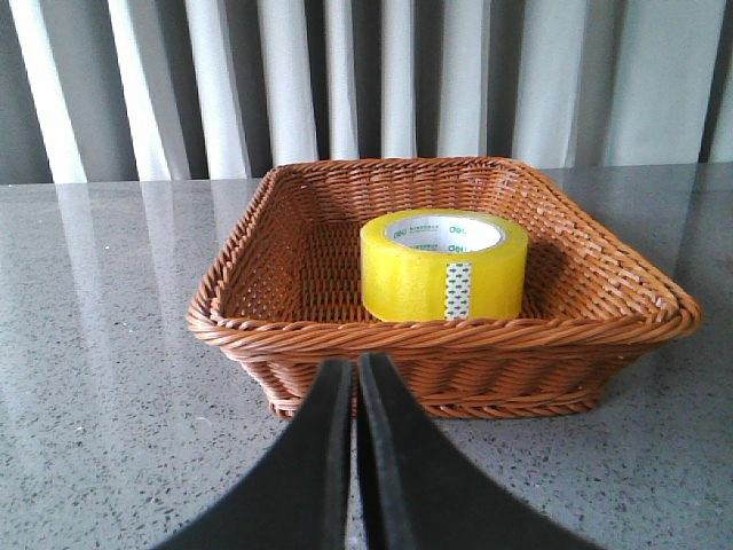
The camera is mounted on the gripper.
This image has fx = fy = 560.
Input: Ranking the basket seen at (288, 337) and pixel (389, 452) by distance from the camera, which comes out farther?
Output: basket seen at (288, 337)
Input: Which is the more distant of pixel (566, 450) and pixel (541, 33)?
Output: pixel (541, 33)
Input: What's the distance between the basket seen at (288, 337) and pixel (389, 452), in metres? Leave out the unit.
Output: 0.172
